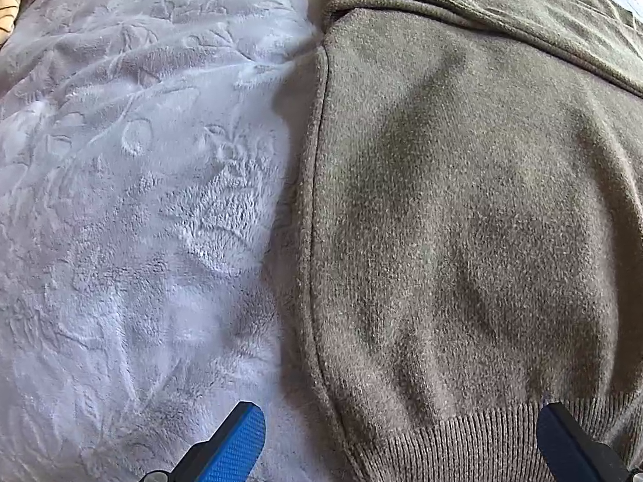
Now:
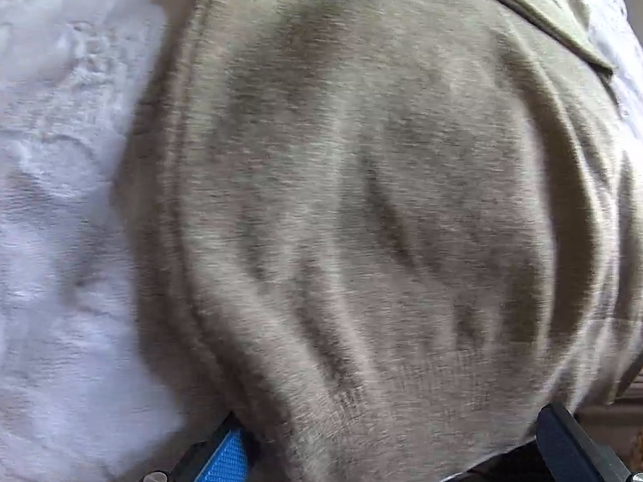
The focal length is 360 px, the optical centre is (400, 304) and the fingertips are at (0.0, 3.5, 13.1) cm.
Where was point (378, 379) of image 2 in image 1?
[456, 422]
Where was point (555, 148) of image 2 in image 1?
[621, 224]
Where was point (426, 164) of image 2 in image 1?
[504, 253]
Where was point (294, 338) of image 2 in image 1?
[388, 386]
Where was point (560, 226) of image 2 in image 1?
[621, 297]
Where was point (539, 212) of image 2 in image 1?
[602, 287]
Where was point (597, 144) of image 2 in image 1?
out of view
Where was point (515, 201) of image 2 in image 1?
[580, 279]
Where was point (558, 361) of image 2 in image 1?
[617, 417]
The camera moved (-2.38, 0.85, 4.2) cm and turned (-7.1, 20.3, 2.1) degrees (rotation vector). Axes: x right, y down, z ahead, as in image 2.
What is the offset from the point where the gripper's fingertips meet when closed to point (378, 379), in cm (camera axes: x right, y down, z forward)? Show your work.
Match in image 1: (456, 422)
Lens distortion: too large to triangulate
Estimated depth ~ 12.8 cm
Right of the camera = (x - centre x) * depth / focal length = (378 - 400) * 12.8 / 360 = -0.8 cm
Down from the camera = (y - centre y) * depth / focal length = (379 - 304) * 12.8 / 360 = 2.7 cm
From the fingertips = (right, down, depth) - fingertips = (-0.8, 2.7, 12.8) - (0.0, 3.5, 13.1) = (-0.8, -0.8, -0.3) cm
Between the fingers? yes
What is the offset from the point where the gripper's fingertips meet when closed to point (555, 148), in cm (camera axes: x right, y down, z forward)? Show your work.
Match in image 1: (621, 224)
Lens distortion: too large to triangulate
Estimated depth ~ 16.6 cm
Right of the camera ~ 8.3 cm
Down from the camera ~ -8.3 cm
From the fingertips = (right, down, depth) - fingertips = (8.3, -8.3, 16.6) - (0.0, 3.5, 13.1) = (8.3, -11.8, 3.5) cm
Between the fingers? no
